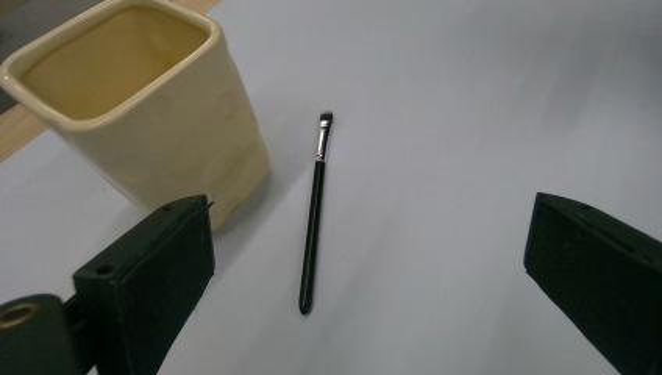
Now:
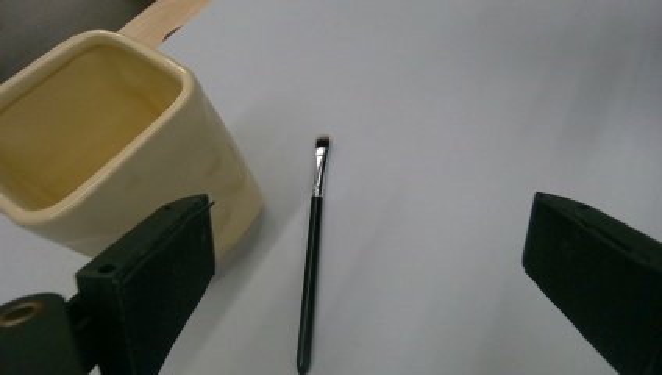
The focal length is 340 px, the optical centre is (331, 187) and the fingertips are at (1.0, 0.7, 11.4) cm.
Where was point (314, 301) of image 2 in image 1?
[316, 258]
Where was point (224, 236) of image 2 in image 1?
[234, 188]
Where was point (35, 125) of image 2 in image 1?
[72, 73]
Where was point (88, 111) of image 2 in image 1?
[117, 67]
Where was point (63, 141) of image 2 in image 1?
[93, 92]
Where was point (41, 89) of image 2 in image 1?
[82, 40]
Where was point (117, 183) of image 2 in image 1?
[151, 105]
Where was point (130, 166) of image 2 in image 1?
[162, 91]
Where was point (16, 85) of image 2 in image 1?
[62, 33]
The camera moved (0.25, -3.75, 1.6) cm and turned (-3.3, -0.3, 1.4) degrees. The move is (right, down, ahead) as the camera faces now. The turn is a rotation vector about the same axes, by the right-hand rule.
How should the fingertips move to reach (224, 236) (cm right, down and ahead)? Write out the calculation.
In image 1: (234, 188)
Lens distortion: small
Corrected for the turn = (234, 188) rotated by (3.3, 0.3, -1.4) degrees = (236, 171)
Parallax in y = 171 − 236 = -65 px
Pixels from centre = 171 − 187 = -16 px
Depth = (focal length × move down − pixels from centre × move ahead) / parallax = (340 × (-3.75) − (-16) × 1.6) / (-65) = (-1275 − (-25.6)) / (-65) = -1249.4 / (-65) = 19.2 cm
Right of the camera = (x − centre x) × depth / focal length = (224 − 331) × 19.2 / 340 = -6.0 cm
Down from the camera = (y − centre y) × depth / focal length = (236 − 187) × 19.2 / 340 = 2.8 cm
From the fingertips = (right, down, depth) − fingertips = (-6.0, 2.8, 19.2) − (1.0, 0.7, 11.4) = (-7.0, 2.1, 7.8) cm
Between the fingers? no
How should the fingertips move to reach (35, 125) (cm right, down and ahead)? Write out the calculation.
In image 1: (72, 73)
Lens distortion: small
Corrected for the turn = (72, 73) rotated by (3.3, 0.3, -1.4) degrees = (66, 58)
Parallax in y = 58 − 125 = -67 px
Pixels from centre = 58 − 187 = -129 px
Depth = (focal length × move down − pixels from centre × move ahead) / parallax = (340 × (-3.75) − (-129) × 1.6) / (-67) = (-1275 − (-206.4)) / (-67) = -1068.6 / (-67) = 15.9 cm
Right of the camera ≈ -14.0 cm
Down from the camera ≈ -3.0 cm
From the fingertips = (right, down, depth) − fingertips = (-14.0, -3.0, 15.9) − (1.0, 0.7, 11.4) = (-15.0, -3.7, 4.5) cm
Between the fingers? no
